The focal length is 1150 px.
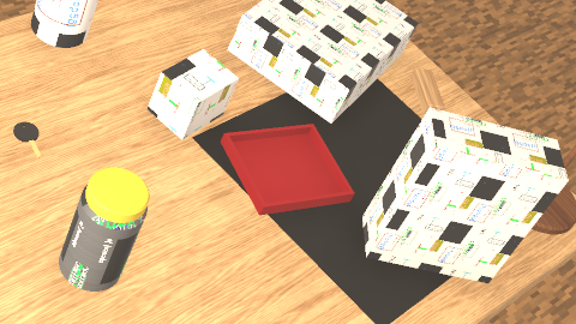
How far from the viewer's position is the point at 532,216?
1263mm

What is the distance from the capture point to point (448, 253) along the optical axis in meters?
1.30

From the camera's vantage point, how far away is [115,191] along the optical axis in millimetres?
1073

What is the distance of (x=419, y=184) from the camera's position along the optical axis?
1220mm

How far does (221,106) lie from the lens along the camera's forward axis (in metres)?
1.36

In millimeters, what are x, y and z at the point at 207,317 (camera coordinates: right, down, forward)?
(-82, 158, 1171)

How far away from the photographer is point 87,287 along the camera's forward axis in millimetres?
1130

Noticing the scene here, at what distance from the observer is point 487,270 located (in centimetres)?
132.9

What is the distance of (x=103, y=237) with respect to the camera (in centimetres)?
107.6

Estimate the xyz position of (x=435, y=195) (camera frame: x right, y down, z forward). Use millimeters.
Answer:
(157, 35, 1233)

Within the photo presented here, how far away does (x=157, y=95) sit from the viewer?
132.1 centimetres

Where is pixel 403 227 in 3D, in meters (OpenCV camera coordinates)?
(0.127, 0.072, 1.270)

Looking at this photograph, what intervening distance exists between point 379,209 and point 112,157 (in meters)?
0.30
